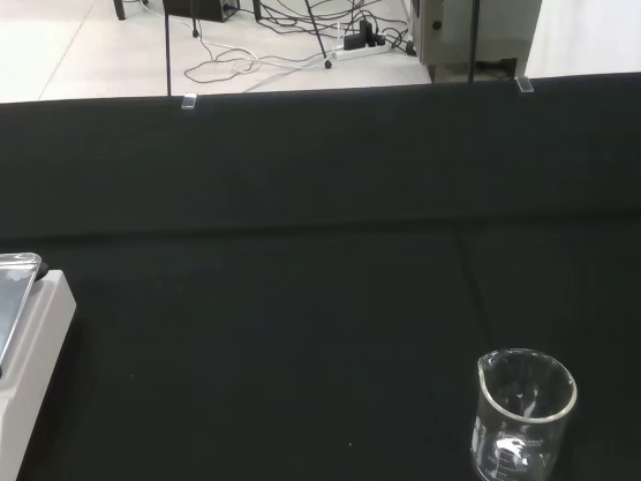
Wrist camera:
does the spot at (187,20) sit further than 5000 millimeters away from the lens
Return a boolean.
False
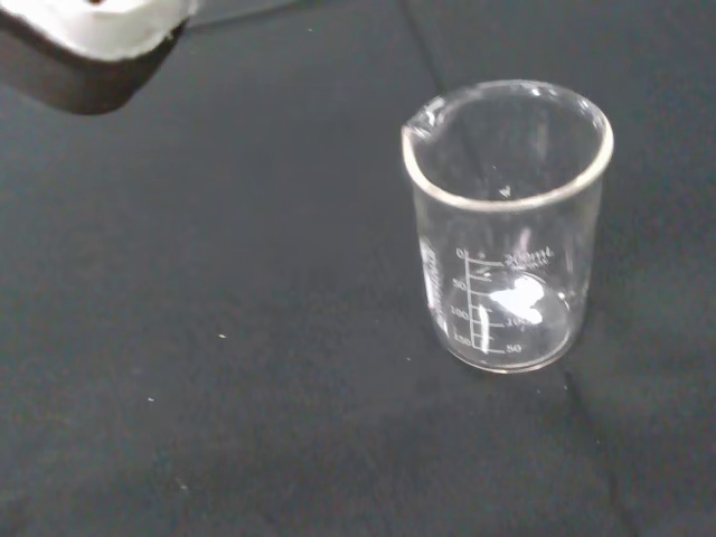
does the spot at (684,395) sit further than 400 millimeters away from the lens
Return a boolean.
False
